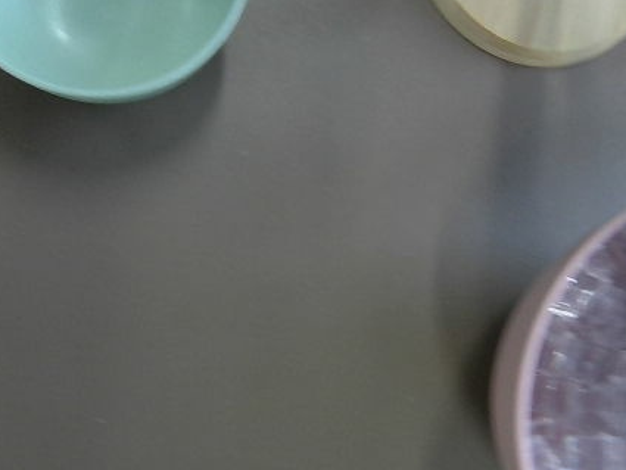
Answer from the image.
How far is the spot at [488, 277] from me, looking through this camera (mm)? 377 millimeters
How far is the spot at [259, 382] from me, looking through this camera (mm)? 350 millimeters
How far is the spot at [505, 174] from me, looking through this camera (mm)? 385 millimeters
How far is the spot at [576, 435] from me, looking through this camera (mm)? 326 millimeters
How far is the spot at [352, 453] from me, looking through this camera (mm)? 355 millimeters
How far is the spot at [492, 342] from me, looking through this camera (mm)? 374 millimeters
